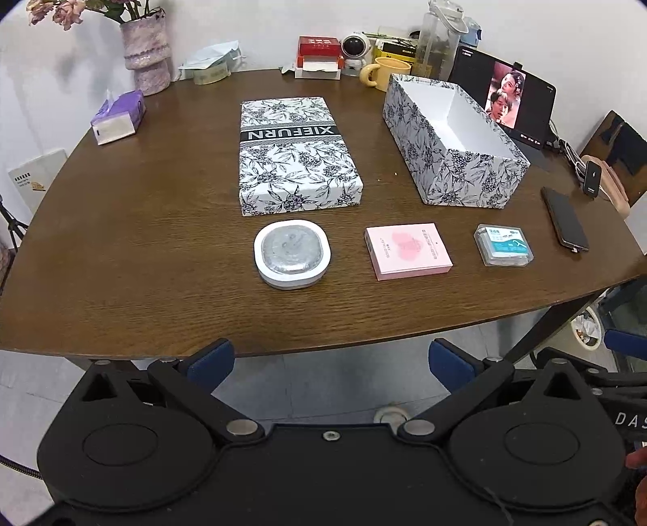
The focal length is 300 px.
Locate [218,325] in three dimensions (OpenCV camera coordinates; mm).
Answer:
(-110, 55, 282)

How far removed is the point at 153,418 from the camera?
56 millimetres

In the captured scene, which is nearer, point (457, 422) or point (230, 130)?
point (457, 422)

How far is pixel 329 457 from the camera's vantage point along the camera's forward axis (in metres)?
0.052

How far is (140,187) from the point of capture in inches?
15.12

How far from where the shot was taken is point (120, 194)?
0.374 meters

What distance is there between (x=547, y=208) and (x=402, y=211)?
0.326 meters

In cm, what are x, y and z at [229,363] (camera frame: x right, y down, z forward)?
(-4.5, 4.2, 12.5)

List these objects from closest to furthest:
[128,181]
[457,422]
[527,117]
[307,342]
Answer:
1. [457,422]
2. [307,342]
3. [128,181]
4. [527,117]

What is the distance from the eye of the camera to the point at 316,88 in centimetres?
61.8

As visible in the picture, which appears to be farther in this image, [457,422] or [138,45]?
[138,45]

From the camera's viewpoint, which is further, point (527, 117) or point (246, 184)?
point (527, 117)

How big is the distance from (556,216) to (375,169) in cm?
35.1

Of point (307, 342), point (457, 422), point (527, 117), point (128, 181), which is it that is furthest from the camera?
point (527, 117)

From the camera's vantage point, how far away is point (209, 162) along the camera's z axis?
423 mm

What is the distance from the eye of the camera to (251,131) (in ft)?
1.361

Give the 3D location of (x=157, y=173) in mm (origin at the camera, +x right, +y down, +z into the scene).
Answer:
(-273, -153, 404)

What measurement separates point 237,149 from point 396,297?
1.120 ft

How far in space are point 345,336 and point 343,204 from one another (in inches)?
6.94

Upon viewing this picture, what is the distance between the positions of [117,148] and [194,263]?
0.363 meters

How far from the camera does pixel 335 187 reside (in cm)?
35.6

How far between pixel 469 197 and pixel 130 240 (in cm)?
47.4

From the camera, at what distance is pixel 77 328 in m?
0.258
